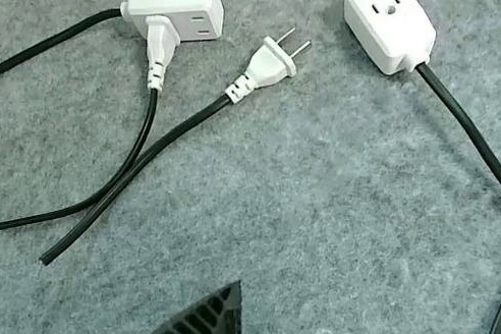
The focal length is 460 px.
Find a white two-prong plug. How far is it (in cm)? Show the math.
Location: (273, 64)
Edge pixels: (252, 56), (282, 79)
Apparent size = √((282 - 252)² + (79 - 56)²) = 38 px
Real size ≈ 2.0 cm
Depth = focal length × real size / apparent size = 460 × 2.0 / 38 = 24.2 cm
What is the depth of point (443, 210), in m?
0.218
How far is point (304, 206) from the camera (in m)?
0.228
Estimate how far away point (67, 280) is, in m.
0.236
